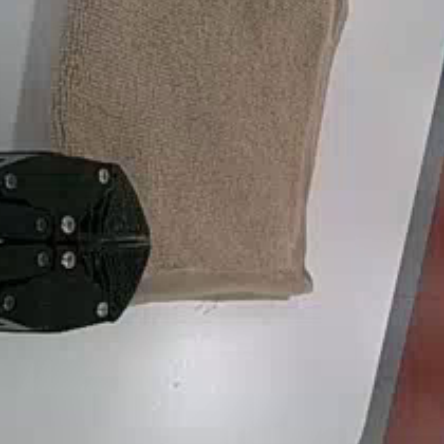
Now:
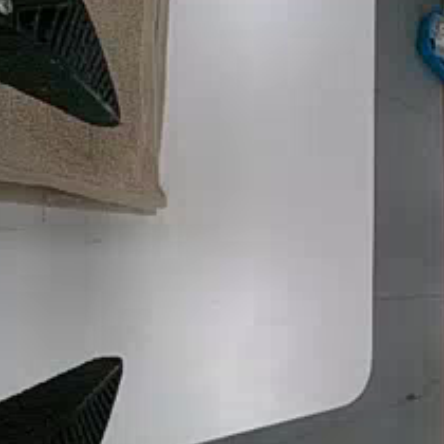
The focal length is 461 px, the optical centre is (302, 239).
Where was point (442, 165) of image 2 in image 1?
[440, 168]
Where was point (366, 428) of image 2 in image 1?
hidden
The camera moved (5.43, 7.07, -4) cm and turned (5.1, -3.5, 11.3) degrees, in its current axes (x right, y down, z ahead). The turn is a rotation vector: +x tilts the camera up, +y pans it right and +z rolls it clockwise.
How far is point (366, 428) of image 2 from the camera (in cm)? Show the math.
Match in image 1: hidden, so can't triangulate
Estimated depth ~ 168.9 cm
